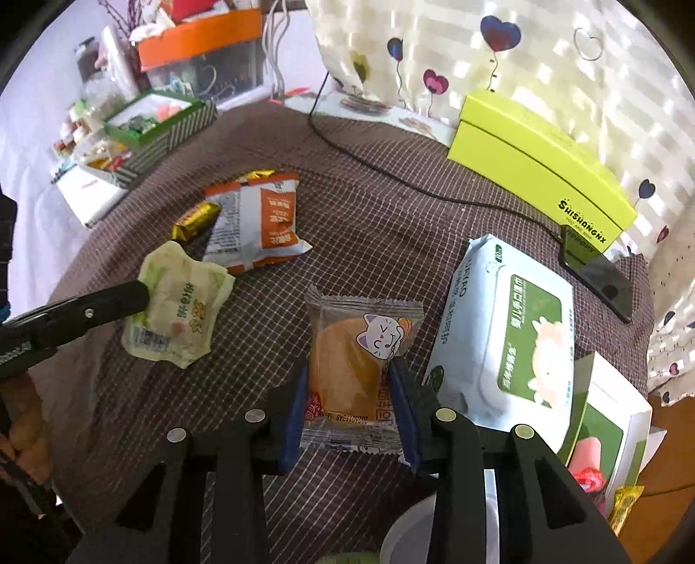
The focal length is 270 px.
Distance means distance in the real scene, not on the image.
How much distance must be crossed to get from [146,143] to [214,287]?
352mm

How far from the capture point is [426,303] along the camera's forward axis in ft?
0.661

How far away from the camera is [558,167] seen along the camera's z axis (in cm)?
21.9

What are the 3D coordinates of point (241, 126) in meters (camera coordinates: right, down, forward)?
(-0.157, -0.249, 0.318)

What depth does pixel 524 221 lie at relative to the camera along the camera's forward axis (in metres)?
0.263

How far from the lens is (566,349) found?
12.4 cm

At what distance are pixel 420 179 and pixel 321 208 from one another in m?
0.123

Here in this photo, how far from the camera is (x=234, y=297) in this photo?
0.640ft

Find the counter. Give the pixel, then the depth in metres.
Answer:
(369, 226), 0.237 metres

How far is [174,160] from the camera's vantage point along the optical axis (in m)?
0.286

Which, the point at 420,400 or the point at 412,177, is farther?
the point at 412,177

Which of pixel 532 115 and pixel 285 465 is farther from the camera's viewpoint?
pixel 532 115

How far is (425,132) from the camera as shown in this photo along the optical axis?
1.167 feet

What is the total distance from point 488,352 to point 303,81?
60.7 cm

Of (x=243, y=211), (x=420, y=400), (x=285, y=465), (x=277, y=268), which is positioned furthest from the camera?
(x=277, y=268)

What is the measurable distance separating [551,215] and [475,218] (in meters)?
0.140

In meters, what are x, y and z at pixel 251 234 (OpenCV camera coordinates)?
(-0.067, -0.042, 0.176)

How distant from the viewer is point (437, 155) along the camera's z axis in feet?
0.993
